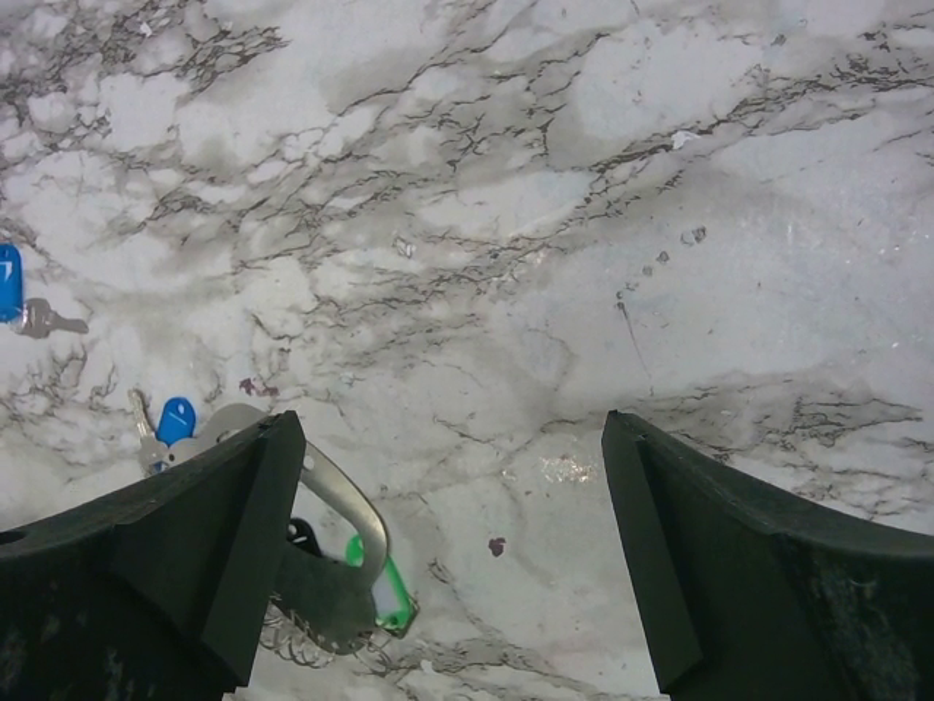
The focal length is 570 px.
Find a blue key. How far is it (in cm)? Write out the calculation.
Location: (10, 263)
Opposite edges: (11, 246), (11, 320)
Size in the image = 320 - 246 = 74 px
Real size ≈ 4.6 cm
Distance from the camera = focal length * real size / size in the image = 570 * 4.6 / 74 = 35.4 cm
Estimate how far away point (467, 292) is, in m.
0.252
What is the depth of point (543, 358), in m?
0.243
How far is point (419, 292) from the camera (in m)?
0.260
